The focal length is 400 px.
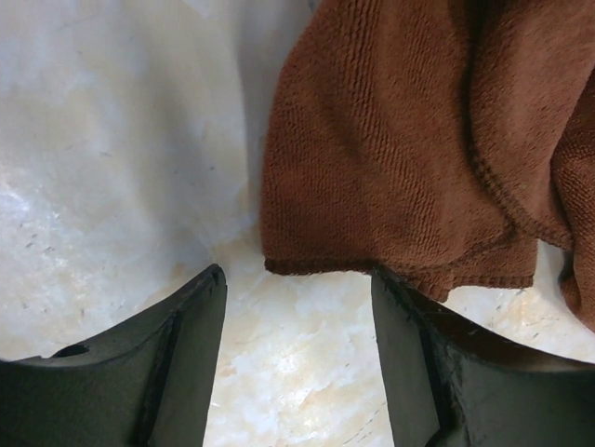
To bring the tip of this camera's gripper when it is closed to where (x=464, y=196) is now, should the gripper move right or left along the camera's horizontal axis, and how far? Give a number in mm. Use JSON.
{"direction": "right", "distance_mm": 60}

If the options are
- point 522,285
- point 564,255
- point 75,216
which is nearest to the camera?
point 75,216

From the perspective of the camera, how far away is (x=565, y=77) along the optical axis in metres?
0.12

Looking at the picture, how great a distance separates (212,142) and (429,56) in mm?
73

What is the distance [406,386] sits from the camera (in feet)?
0.33

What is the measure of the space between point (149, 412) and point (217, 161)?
8.5 centimetres

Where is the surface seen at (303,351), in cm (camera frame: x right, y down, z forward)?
(0.3, 5.7, 17.9)

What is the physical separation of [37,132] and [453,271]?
15.6 centimetres

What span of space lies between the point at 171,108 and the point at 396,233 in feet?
0.28

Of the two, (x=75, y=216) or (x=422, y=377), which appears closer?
(x=422, y=377)

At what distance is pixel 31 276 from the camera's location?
0.438 ft

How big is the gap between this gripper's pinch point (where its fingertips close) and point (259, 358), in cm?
4.9

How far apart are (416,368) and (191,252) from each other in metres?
0.09

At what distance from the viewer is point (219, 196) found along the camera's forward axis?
14.1 centimetres

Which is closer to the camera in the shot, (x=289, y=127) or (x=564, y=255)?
(x=289, y=127)

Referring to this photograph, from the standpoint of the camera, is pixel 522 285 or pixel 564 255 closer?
pixel 522 285

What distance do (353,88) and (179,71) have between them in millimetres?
54

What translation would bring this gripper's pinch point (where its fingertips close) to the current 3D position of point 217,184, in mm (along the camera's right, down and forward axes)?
(-28, -33, -10)

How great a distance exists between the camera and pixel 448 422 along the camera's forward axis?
2.90 inches

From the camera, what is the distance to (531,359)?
6.6cm

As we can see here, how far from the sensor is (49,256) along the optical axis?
133mm

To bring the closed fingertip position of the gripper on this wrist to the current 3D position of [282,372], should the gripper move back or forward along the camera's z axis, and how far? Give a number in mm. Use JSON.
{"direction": "forward", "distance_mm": 30}

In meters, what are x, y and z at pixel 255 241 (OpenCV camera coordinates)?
(-0.016, 0.007, 0.151)

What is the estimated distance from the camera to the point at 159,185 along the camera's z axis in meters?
0.13

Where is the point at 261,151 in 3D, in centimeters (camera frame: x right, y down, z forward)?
(-1.2, -2.5, 13.9)

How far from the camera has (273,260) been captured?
0.474 feet

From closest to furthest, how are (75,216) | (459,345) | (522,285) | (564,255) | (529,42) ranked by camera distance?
(459,345) < (529,42) < (75,216) < (522,285) < (564,255)
